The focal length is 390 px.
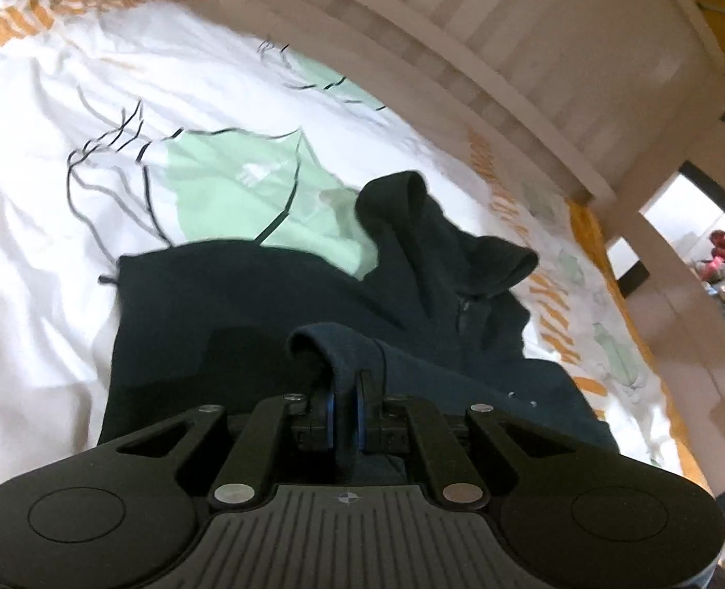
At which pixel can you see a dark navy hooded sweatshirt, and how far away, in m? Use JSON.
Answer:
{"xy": [248, 303], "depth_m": 0.199}

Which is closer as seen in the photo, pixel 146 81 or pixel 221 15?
pixel 146 81

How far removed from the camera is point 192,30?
44.9 cm

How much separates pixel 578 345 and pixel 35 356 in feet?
1.96

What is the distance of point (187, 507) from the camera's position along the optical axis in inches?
2.09

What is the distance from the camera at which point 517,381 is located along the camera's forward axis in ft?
1.04

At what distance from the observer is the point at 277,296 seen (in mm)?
217

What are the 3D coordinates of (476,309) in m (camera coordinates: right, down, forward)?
(0.098, 0.012, 0.321)

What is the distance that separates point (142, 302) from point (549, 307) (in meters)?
0.50

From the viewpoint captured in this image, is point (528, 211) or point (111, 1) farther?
point (528, 211)

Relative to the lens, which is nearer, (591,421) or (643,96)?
(591,421)

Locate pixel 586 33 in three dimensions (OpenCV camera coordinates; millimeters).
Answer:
(647, -737, 769)

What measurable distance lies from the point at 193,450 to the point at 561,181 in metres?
1.26

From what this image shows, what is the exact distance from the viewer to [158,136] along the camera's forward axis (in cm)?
26.8

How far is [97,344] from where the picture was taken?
139 millimetres

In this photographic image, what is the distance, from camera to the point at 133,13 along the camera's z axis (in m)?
0.38

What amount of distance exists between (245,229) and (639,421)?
61.9 cm

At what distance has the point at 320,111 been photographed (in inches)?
17.96
